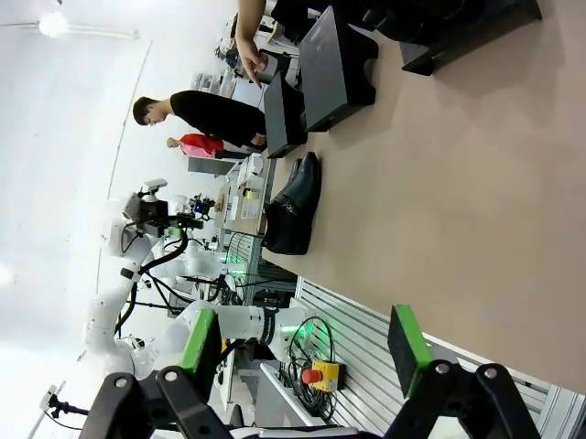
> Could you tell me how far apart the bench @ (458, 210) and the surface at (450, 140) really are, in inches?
4.0 inches
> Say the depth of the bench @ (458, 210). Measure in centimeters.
38.2 centimeters
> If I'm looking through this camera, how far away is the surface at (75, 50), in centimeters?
425.4 centimeters
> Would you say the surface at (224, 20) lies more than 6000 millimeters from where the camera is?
no
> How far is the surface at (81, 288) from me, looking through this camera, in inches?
163.3 inches
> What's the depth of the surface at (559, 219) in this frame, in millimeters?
242 millimeters
